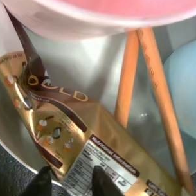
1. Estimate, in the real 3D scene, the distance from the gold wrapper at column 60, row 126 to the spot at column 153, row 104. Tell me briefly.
7.5 centimetres or so.
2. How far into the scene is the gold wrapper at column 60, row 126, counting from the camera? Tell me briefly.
About 8.9 centimetres.
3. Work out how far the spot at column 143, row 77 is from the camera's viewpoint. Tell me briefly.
The spot at column 143, row 77 sits about 13.7 centimetres away.
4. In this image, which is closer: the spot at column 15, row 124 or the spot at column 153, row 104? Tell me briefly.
I'd say the spot at column 15, row 124.
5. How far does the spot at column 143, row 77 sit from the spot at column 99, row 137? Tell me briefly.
Approximately 6.2 centimetres.
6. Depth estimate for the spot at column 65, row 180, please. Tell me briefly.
Looks like 8.9 centimetres.
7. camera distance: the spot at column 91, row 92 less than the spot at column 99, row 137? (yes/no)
no
